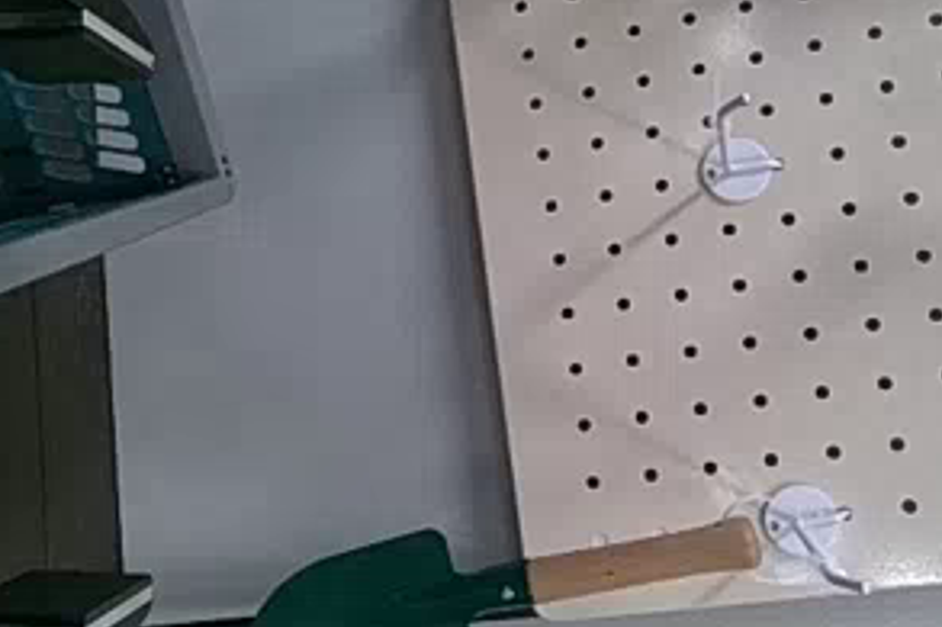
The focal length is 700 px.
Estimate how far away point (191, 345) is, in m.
0.435
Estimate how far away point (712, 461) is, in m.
0.340
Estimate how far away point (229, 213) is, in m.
0.438
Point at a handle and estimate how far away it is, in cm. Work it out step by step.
Location: (715, 548)
Edge pixels: (530, 586), (757, 540)
Span in the image = √((757 - 530)² + (586 - 540)²) = 232 px
Real span ≈ 8.9 cm
Depth = focal length × real span / span in the image = 700 × 8.9 / 232 = 26.9 cm
